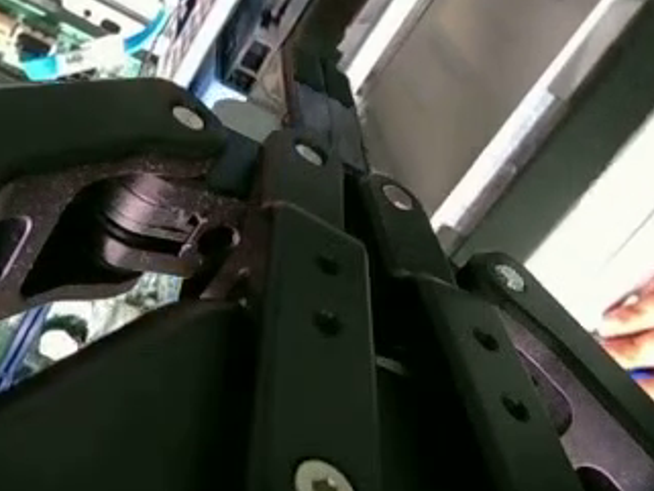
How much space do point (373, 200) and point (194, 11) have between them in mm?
141

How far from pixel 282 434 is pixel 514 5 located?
0.784 ft

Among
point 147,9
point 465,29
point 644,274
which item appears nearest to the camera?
point 465,29

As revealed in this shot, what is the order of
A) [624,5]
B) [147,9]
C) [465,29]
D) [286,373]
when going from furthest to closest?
1. [147,9]
2. [465,29]
3. [624,5]
4. [286,373]

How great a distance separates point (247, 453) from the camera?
6.8 centimetres

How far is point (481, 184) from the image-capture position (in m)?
0.218

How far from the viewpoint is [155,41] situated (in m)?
0.281

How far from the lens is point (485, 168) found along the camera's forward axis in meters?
0.216

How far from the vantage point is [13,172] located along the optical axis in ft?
0.273

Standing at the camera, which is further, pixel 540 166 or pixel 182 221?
pixel 540 166

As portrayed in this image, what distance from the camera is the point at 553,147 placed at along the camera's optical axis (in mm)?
208

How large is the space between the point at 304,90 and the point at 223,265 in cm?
4.4

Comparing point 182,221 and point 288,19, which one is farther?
point 288,19

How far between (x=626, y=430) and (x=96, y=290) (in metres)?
0.070

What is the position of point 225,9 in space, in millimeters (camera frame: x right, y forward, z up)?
(-26, 203, 61)

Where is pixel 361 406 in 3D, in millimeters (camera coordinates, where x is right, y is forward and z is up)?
(3, 78, -15)

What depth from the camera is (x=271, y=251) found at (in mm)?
93

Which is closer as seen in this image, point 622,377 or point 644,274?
point 622,377

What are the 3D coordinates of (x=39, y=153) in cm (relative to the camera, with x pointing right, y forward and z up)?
(-3.2, 8.8, 1.0)

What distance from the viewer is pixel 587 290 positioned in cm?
46.6

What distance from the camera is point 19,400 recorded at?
69 mm

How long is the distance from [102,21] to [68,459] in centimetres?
30.1
